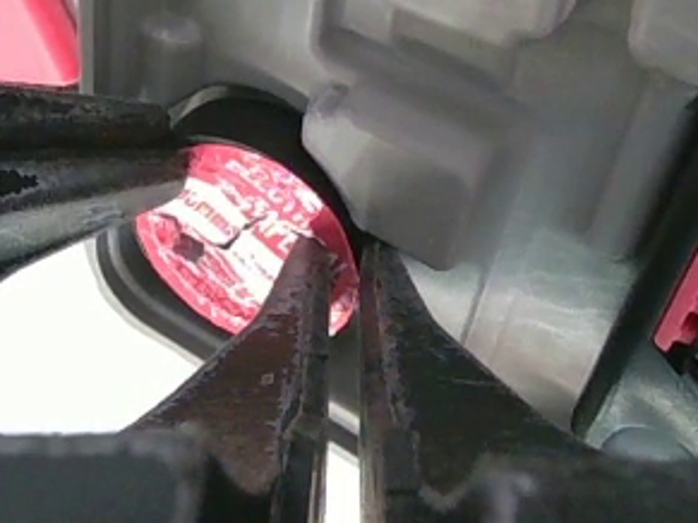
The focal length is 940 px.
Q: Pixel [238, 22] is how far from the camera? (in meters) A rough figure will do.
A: ~0.14 m
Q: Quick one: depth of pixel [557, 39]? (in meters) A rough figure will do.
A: ~0.11 m
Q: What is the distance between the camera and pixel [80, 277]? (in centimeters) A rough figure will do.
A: ~22 cm
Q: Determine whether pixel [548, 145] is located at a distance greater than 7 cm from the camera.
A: Yes
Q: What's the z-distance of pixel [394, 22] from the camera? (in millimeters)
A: ~129 mm
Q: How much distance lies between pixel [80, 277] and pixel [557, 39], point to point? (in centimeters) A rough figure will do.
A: ~14 cm
